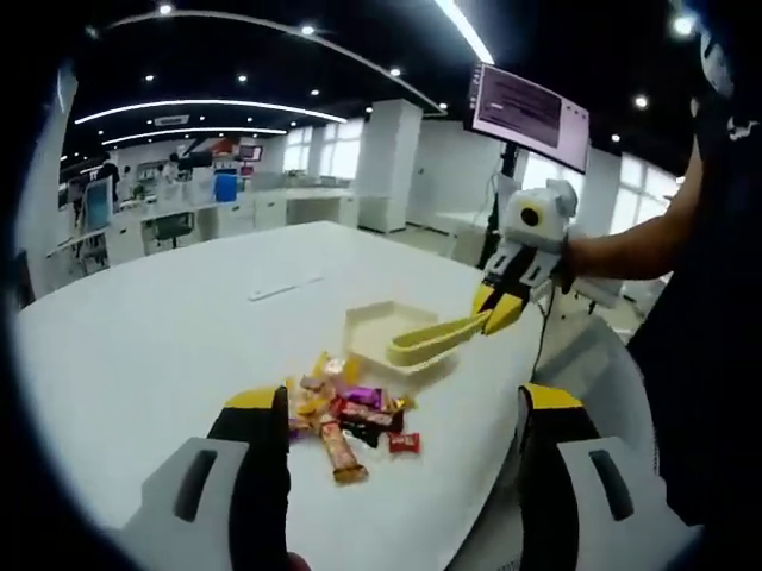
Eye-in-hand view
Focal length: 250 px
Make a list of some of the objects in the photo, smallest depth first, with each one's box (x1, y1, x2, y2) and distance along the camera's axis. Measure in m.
wrapped candy bar: [320, 416, 368, 484], 0.212 m
wrapped candy bar: [289, 416, 314, 440], 0.243 m
wrapped candy bar: [388, 433, 420, 454], 0.255 m
wrapped candy bar: [339, 421, 381, 448], 0.268 m
wrapped candy bar: [330, 397, 404, 433], 0.288 m
purple wrapped candy: [343, 387, 383, 410], 0.318 m
wrapped candy bar: [385, 395, 417, 413], 0.325 m
wrapped candy bar: [300, 376, 324, 391], 0.326 m
wrapped candy bar: [312, 352, 360, 387], 0.345 m
beige hexagonal tray: [344, 301, 454, 378], 0.486 m
computer monitor: [466, 64, 589, 174], 0.761 m
blue box: [213, 174, 238, 202], 1.865 m
white cabinet: [217, 201, 255, 238], 1.938 m
white cabinet: [254, 197, 287, 231], 2.249 m
white cabinet: [338, 196, 358, 227], 3.183 m
computer monitor: [239, 145, 263, 162], 3.878 m

